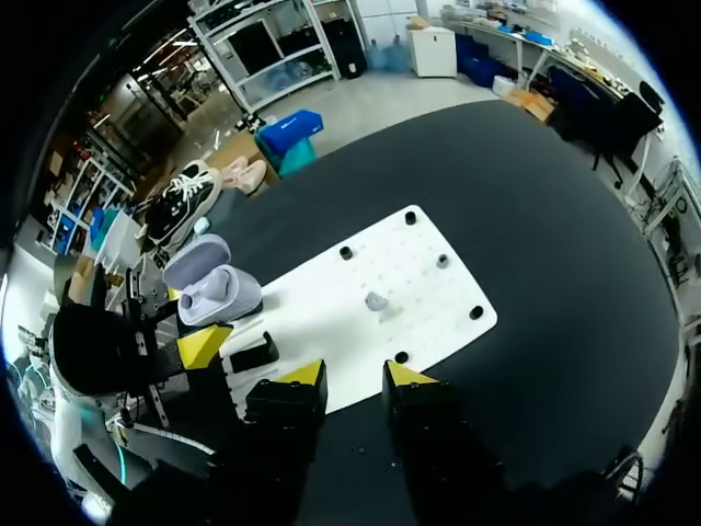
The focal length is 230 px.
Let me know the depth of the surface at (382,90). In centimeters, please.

177.7

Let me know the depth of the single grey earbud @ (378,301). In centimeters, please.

18.9

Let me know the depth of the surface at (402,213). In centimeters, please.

25.5

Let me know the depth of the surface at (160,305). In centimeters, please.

11.3

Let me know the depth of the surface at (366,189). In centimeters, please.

29.2

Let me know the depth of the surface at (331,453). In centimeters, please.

18.3

